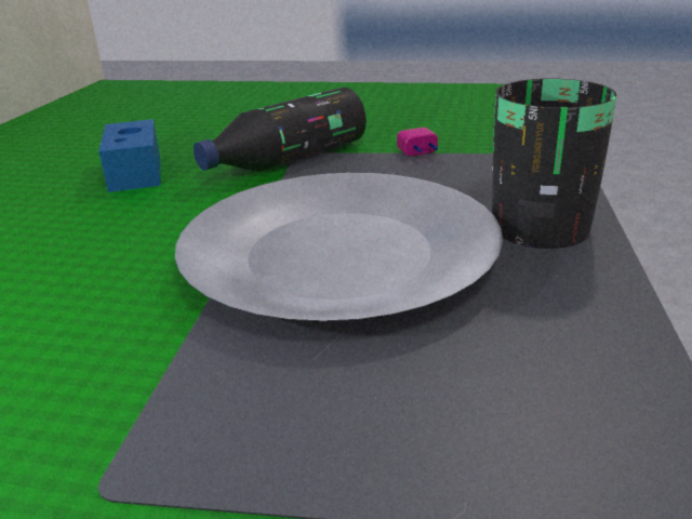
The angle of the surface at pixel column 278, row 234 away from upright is 89 deg.
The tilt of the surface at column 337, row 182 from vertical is 69 deg.
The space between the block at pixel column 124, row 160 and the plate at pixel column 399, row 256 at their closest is 13.5cm.
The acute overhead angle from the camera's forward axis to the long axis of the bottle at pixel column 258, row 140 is 51 deg.
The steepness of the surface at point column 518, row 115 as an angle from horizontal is 90 deg.
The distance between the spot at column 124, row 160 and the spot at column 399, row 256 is 33.2cm.
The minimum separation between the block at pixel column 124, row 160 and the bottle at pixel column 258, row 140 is 4.1cm.
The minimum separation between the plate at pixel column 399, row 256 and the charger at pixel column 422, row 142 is 10.2cm.
